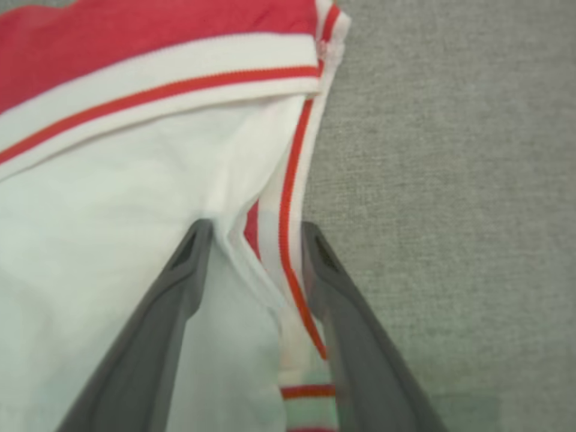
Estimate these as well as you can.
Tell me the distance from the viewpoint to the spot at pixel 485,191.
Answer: 4.0 inches
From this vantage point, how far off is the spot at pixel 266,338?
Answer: 3.7 inches
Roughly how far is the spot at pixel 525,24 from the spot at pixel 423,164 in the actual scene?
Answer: 2.7 inches
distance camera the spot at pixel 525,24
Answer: 4.4 inches
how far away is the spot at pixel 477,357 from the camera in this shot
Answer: 3.9 inches
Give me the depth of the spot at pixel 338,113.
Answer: 3.9 inches
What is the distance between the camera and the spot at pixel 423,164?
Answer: 4.0 inches
